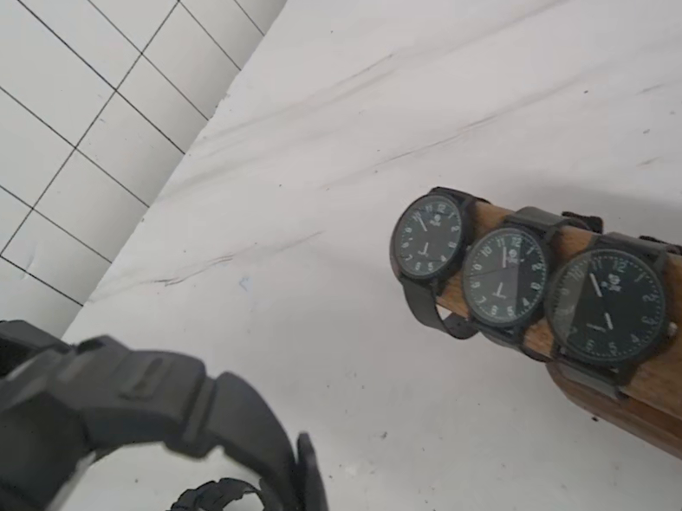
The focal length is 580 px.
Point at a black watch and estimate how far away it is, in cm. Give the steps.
Location: (611, 295)
Endpoints: (597, 390), (625, 236)
Apparent span = √((625 − 597)² + (390 − 236)²) = 157 px
Actual span ≈ 5.4 cm
Depth = focal length × actual span / apparent span = 580 × 5.4 / 157 = 19.9 cm
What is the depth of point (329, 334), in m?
0.419
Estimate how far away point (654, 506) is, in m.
0.246
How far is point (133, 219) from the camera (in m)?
0.730
